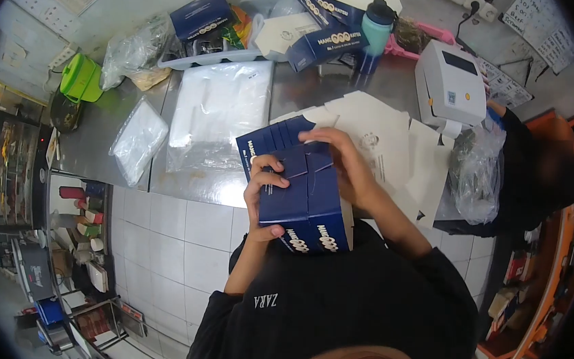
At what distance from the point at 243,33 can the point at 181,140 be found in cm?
39.6

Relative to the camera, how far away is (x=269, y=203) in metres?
0.25

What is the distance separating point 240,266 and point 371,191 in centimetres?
25.1

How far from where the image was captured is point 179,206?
1.50 m

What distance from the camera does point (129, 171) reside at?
59.6cm

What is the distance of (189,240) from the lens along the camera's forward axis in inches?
57.88

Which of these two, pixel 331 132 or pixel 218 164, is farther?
pixel 218 164

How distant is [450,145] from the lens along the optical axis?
19.69 inches

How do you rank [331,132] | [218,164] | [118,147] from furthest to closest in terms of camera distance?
[118,147]
[218,164]
[331,132]

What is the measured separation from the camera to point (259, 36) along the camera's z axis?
42.3cm

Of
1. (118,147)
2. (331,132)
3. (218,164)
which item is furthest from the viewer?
(118,147)

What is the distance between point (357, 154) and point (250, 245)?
0.21m

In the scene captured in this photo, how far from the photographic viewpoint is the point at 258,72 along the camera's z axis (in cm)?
57.3

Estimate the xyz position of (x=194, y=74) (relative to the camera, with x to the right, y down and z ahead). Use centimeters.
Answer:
(-31.6, -35.8, 59.9)

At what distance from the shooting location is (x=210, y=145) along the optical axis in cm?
57.5

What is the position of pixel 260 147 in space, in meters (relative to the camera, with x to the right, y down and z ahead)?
(-0.057, -0.067, 0.443)

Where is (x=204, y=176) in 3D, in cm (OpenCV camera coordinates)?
(-23.9, -0.7, 57.9)

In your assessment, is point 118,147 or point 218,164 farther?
point 118,147

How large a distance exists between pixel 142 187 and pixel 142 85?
40.2 cm

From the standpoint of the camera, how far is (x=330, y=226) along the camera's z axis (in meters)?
0.24

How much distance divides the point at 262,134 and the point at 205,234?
48.89 inches

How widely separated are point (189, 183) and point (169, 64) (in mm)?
434
